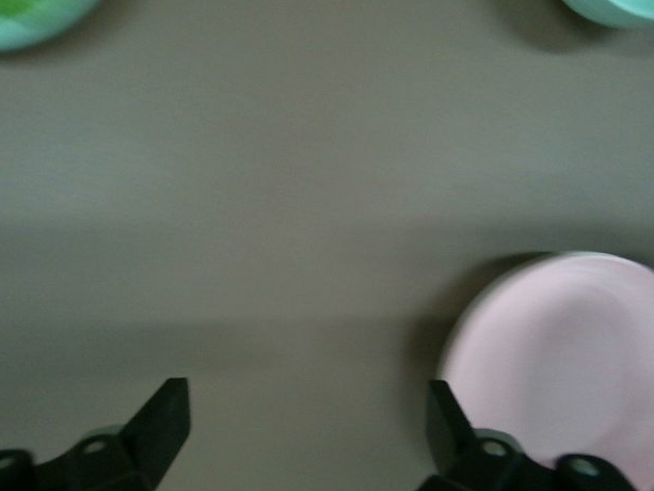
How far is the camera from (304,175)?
11.15 inches

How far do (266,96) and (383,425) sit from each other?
0.250 meters

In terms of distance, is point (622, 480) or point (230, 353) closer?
point (622, 480)

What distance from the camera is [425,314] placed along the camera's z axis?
30.1cm

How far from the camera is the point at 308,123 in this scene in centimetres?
28.0

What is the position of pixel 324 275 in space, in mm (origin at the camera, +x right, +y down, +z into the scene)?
(-1, 21, 292)

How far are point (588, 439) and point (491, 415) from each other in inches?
3.24

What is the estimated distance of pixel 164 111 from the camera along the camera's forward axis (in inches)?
10.65

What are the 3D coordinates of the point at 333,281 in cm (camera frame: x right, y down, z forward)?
(0.5, 2.5, 29.3)

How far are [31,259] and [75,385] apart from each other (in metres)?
0.090

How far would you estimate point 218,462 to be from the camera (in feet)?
0.980

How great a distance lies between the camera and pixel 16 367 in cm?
27.8

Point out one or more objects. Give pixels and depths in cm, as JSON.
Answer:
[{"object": "pink plate", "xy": [564, 362], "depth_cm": 30.3}]

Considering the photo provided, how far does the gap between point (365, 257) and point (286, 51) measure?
0.148 metres

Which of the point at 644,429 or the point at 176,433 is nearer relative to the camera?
the point at 176,433

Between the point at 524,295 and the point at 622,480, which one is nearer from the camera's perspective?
the point at 622,480

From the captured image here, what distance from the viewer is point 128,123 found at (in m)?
0.269

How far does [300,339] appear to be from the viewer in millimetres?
295
